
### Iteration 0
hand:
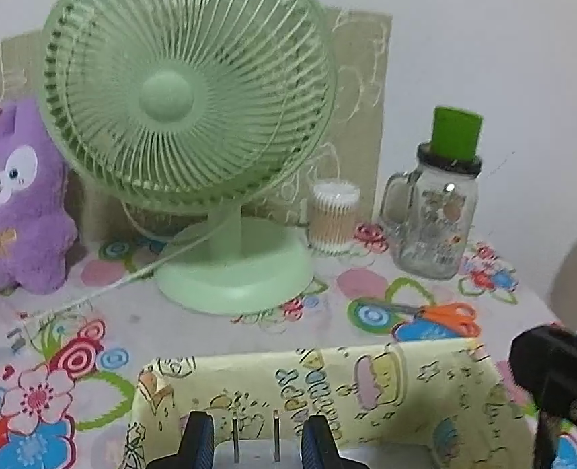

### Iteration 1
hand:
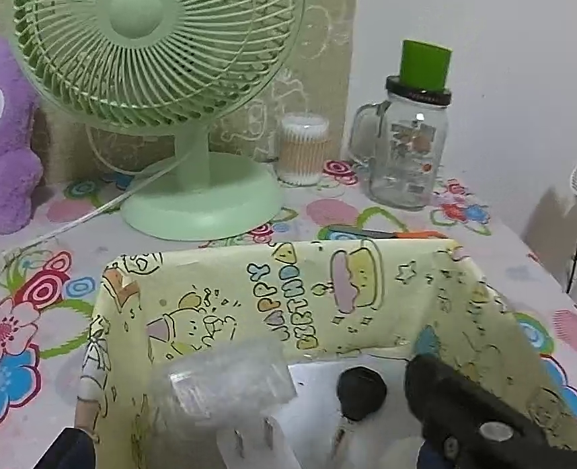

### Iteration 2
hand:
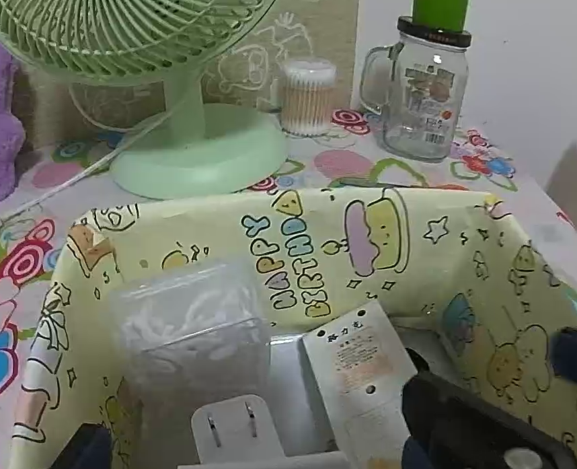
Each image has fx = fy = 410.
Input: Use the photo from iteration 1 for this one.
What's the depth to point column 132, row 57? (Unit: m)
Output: 0.248 m
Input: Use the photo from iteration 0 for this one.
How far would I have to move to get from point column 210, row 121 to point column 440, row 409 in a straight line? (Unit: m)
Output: 0.238 m
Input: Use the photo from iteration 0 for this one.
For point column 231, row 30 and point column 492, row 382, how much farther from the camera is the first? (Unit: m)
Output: 0.032 m
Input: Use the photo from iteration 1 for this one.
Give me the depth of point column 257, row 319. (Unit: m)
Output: 0.223 m
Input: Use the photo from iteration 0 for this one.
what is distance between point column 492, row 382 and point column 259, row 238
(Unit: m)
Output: 0.310 m
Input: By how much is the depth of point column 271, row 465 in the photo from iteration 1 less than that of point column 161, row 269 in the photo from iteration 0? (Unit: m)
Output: 0.281 m
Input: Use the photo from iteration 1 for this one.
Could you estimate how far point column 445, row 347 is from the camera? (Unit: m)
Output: 0.224 m
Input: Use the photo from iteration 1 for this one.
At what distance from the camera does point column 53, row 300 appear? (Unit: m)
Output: 0.299 m
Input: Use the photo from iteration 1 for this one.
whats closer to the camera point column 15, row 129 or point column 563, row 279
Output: Point column 15, row 129
